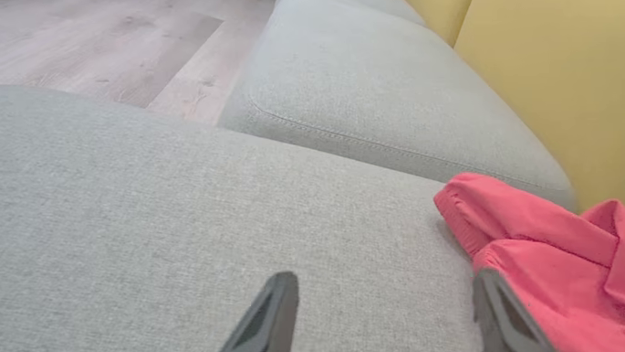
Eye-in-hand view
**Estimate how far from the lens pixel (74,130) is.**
38.0 cm.

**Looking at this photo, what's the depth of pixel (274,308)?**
9.1 cm.

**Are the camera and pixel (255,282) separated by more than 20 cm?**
Yes.

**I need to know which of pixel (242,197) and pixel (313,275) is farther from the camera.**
Pixel (242,197).

